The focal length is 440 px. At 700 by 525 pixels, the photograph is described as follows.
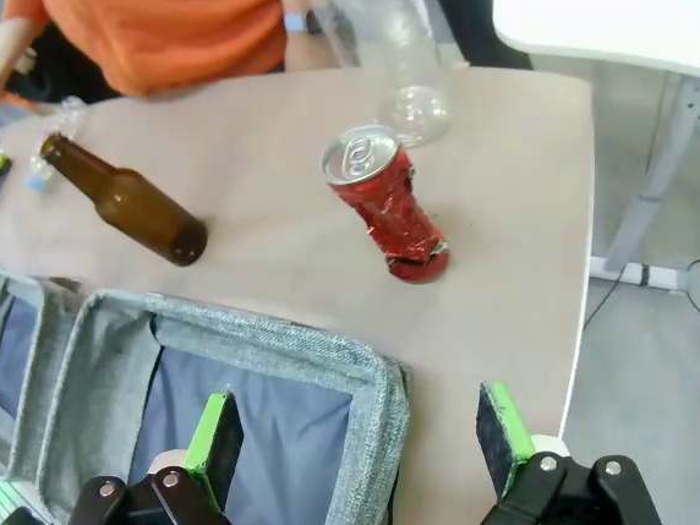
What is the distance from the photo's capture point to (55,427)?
0.32 m

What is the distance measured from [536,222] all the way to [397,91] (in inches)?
7.86

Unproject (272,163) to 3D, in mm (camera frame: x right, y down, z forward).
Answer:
(-81, -104, 454)

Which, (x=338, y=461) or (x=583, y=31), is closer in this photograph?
(x=338, y=461)

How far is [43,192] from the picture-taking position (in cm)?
62.1

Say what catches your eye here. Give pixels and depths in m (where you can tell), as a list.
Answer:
- brown glass bottle (126, 201)
- shiny red metal drink can (384, 206): 0.271 m
- square grey woven-fabric basket (376, 388)
- tan table (504, 286): 0.327 m
- tall clear plastic bottle (400, 64)

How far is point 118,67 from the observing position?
0.51 m

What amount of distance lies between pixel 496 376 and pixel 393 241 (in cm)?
12.3

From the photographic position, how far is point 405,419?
0.26 meters

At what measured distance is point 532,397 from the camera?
0.945 feet

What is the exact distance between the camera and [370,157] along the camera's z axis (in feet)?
0.86

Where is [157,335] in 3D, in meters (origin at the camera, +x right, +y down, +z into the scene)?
(-0.183, 0.069, 0.392)

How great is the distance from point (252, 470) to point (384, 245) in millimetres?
205

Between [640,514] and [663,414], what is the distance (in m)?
1.18

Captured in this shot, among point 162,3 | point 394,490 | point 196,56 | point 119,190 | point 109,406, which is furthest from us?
point 196,56

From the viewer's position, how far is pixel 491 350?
311 millimetres

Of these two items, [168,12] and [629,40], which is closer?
[629,40]

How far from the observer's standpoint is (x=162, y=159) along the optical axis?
523 mm
